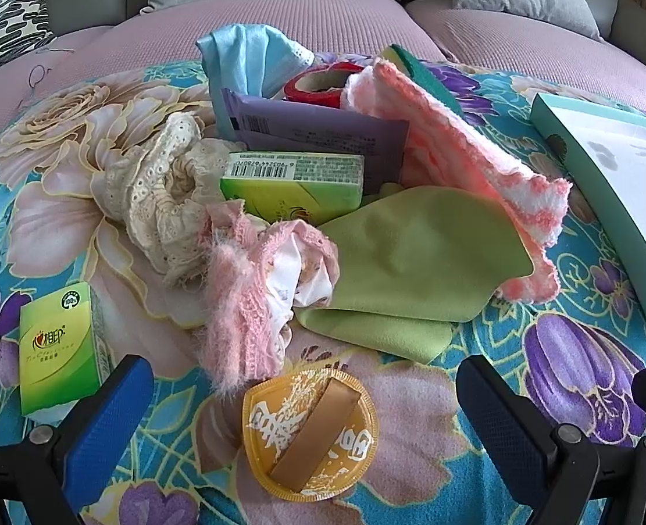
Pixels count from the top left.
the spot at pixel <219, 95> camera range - 197 mm.
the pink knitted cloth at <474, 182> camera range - 133 mm.
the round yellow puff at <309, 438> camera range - 112 mm.
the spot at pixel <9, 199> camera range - 209 mm.
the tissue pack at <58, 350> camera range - 127 mm.
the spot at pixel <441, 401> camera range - 139 mm.
